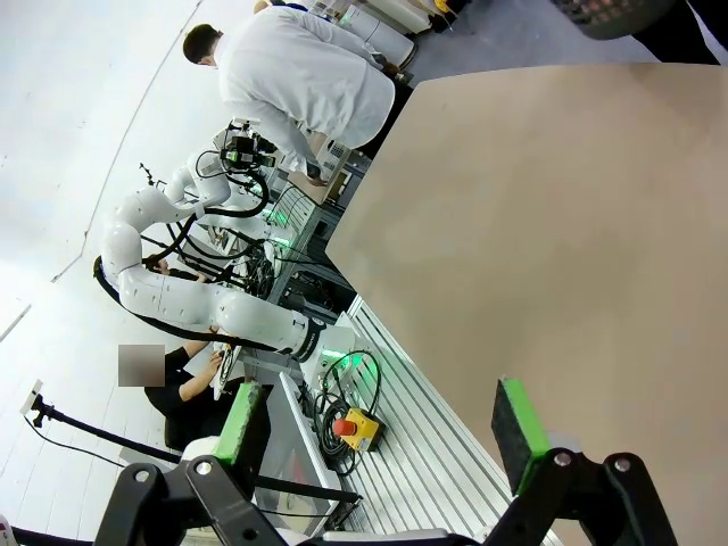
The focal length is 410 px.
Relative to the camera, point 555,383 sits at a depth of 43.5 centimeters.
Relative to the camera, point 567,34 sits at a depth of 195.2 centimeters.
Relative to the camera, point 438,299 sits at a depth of 68.8 centimeters.
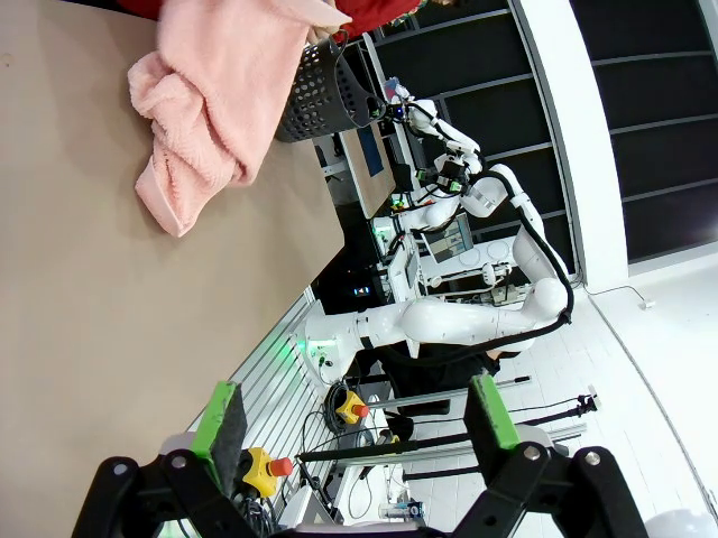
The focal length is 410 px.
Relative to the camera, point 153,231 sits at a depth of 48.5 centimeters.
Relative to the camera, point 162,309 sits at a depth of 47.4 centimeters.
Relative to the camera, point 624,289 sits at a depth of 432.2 centimeters.
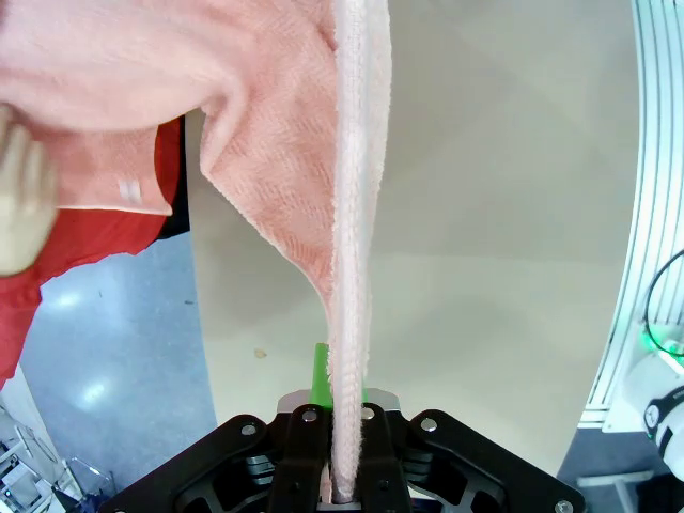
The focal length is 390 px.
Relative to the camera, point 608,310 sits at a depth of 42.3 centimeters.
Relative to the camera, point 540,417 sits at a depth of 48.7 centimeters.
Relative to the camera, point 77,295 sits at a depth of 190.3 centimeters.
